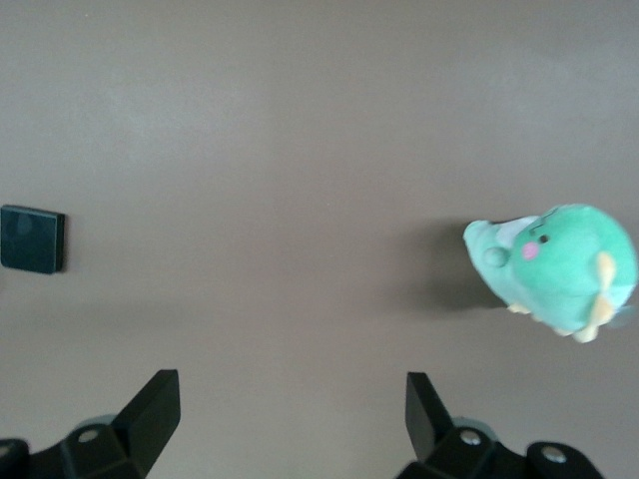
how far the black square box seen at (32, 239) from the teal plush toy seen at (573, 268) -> The black square box seen at (32, 239) and the teal plush toy seen at (573, 268) sit about 63 centimeters from each other.
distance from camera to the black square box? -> The z-distance from the camera to the black square box is 50 centimeters.
